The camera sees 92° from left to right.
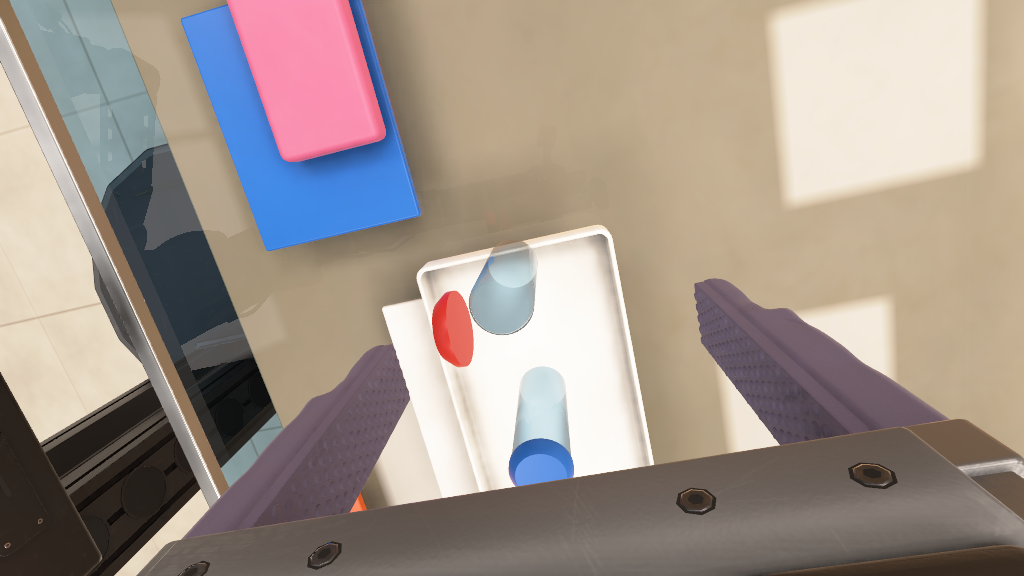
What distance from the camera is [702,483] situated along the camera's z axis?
65mm

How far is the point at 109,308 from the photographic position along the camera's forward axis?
1.047 metres

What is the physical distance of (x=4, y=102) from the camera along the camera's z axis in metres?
1.193

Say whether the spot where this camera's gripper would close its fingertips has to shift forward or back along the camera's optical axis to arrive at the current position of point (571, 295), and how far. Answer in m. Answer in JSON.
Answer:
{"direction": "forward", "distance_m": 0.160}

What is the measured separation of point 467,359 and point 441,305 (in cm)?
2.9

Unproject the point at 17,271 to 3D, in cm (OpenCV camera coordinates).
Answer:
(-130.5, -4.4, 131.6)

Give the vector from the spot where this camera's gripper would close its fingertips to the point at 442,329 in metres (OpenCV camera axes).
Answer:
(-0.041, -0.004, 0.021)

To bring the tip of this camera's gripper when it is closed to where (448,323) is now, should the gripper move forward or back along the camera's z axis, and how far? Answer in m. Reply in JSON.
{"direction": "forward", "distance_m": 0.023}

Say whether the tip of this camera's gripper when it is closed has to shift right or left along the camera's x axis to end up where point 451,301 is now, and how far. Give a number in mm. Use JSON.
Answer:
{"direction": "left", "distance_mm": 38}

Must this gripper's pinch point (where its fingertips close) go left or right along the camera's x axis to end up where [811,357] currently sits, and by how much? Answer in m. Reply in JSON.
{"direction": "right", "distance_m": 0.053}

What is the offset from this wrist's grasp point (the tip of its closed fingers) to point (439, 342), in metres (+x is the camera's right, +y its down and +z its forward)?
(-0.042, 0.002, 0.024)

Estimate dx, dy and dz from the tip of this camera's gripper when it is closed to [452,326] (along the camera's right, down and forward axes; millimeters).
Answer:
(-37, -4, 27)

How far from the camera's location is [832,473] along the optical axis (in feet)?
0.202

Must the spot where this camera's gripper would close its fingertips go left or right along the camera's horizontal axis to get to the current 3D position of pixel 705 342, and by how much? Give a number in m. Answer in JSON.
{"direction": "right", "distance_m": 0.055}

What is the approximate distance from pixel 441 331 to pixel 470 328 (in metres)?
0.031

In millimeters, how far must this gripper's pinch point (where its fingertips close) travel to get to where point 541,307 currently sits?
164

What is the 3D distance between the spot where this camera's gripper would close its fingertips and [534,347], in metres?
0.174

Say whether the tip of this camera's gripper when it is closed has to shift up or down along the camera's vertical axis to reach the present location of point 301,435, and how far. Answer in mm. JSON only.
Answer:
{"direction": "down", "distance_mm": 18}

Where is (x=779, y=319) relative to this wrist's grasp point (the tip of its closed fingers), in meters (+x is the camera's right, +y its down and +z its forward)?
(0.058, -0.012, -0.055)

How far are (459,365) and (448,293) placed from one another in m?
0.031
